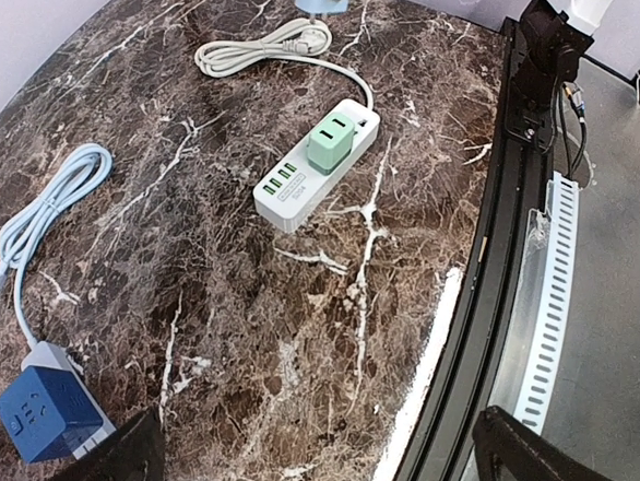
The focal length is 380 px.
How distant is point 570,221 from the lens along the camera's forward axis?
1.221ft

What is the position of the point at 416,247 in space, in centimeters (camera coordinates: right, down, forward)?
(9.4, 0.7, 35.7)

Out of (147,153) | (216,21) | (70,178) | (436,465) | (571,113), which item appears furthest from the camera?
(216,21)

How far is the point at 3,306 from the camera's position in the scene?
1.028ft

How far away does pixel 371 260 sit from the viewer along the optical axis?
1.151 ft

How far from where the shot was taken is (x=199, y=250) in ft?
1.15

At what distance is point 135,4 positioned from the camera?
0.53 meters

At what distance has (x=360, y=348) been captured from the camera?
318mm

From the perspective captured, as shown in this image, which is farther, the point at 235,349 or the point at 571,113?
the point at 571,113

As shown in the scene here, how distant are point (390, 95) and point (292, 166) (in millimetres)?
178

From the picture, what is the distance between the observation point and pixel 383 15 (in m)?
0.51

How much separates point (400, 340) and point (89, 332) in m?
0.30

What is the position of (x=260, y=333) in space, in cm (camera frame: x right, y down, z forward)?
(-5.2, 8.2, 32.0)

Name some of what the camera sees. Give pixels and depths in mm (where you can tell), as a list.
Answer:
- strip (303, 183): 346 mm
- light blue cable (51, 209)
- blue cube socket (46, 411): 204 mm

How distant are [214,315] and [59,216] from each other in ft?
0.74

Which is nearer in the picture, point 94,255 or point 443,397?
point 443,397

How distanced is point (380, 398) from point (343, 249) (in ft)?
0.46

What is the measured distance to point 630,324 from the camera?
0.32m
